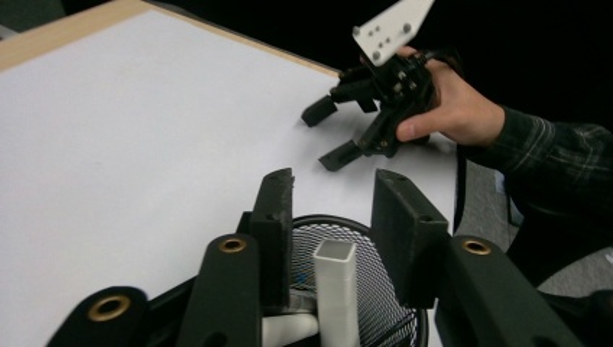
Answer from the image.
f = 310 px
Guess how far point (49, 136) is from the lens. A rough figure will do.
12 inches

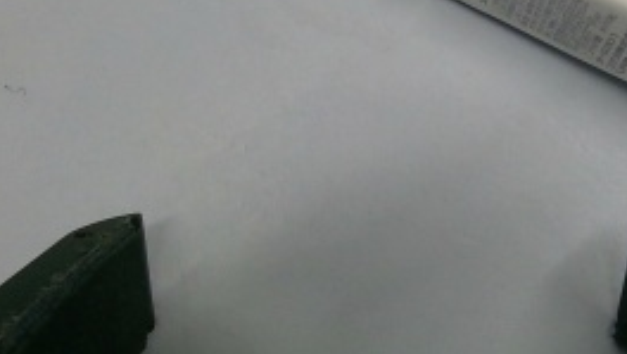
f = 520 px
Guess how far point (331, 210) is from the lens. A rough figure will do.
4 inches

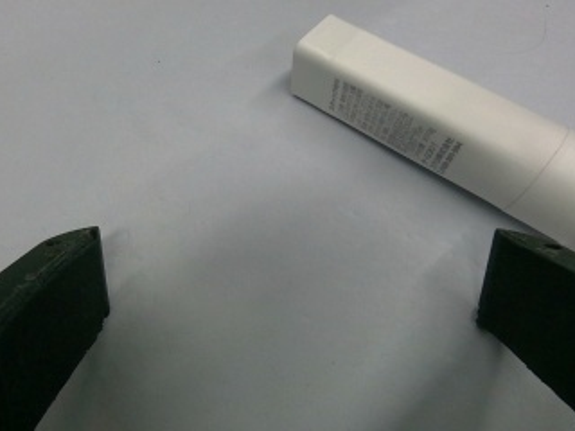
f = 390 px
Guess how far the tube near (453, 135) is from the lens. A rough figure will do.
4 inches

